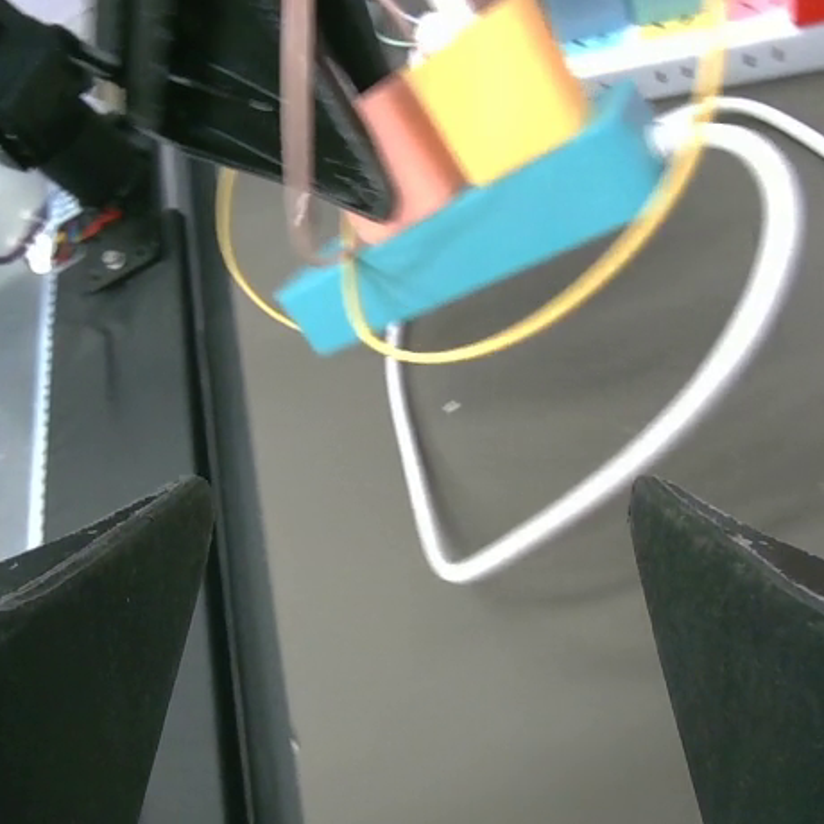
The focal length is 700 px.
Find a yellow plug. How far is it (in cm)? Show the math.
Position in the image: (498, 90)
Opposite edges: (466, 28), (541, 154)
Apparent span = sqrt((541 - 466)^2 + (154 - 28)^2) = 147 px
Actual span: about 4.1 cm
Distance from the camera = focal length * actual span / apparent span = 700 * 4.1 / 147 = 19.5 cm
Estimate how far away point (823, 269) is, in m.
0.303
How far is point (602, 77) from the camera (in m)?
0.366
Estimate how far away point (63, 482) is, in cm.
44.2
